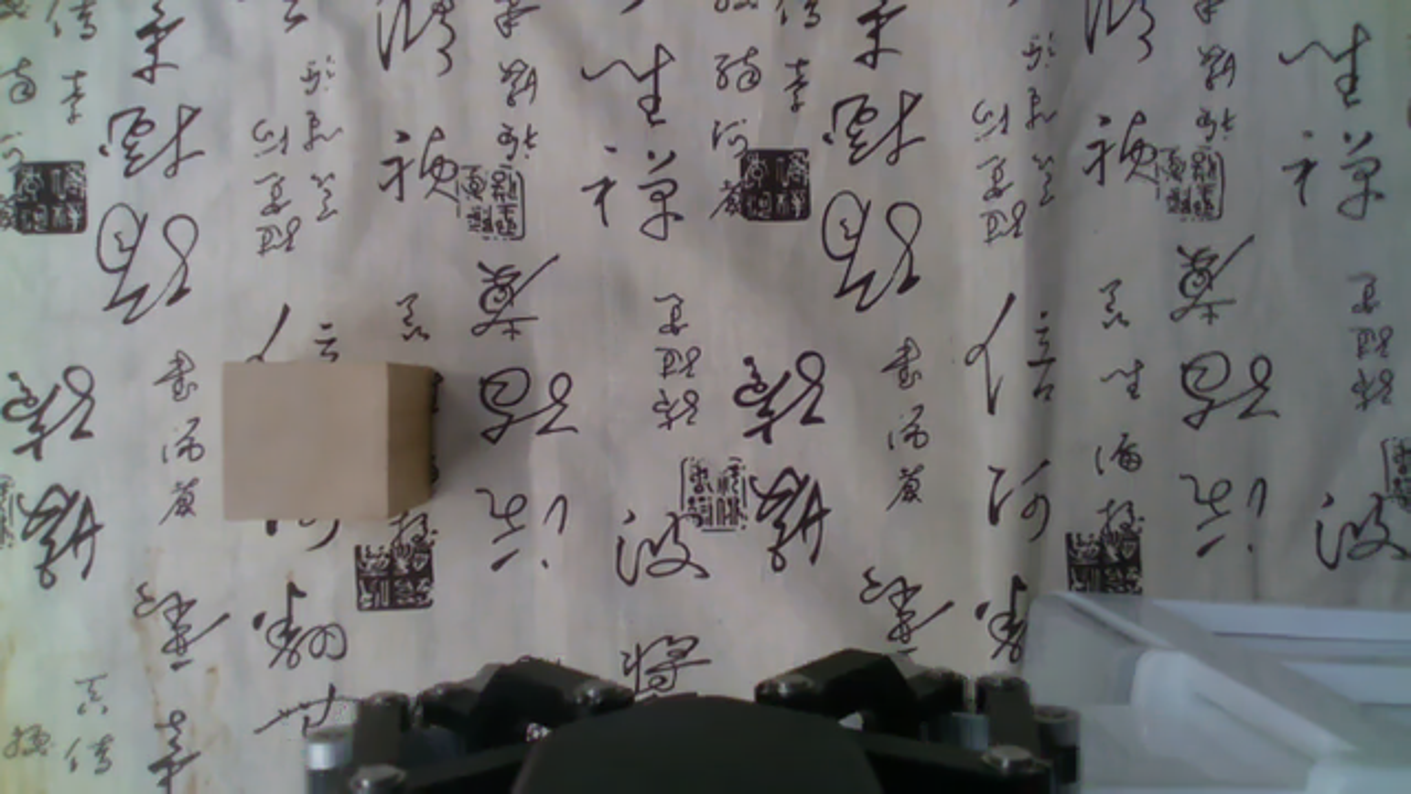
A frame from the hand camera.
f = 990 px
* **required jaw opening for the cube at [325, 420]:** 7.5 centimetres
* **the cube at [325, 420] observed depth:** 36.1 centimetres
